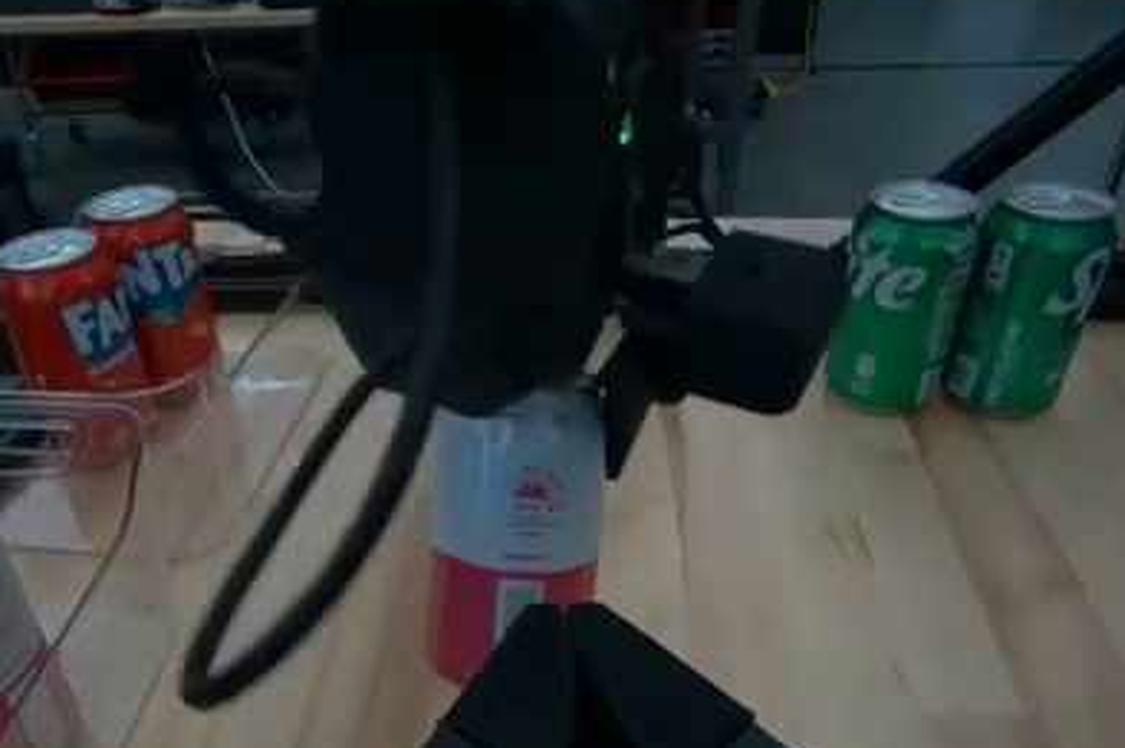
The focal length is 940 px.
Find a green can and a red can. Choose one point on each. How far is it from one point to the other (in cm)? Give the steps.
Green can: at (1051, 231), depth ≈ 48.2 cm
Red can: at (136, 220), depth ≈ 54.3 cm
Offset across the image ≈ 49.9 cm
Depth offset = 54.3 − 48.2 = 6.1 cm
Total distance = √(offset across the image² + depth offset²) = √(49.9² + 6.1²) = 50.3 cm
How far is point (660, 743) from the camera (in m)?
0.07
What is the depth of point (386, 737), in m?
0.39
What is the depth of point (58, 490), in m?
0.53
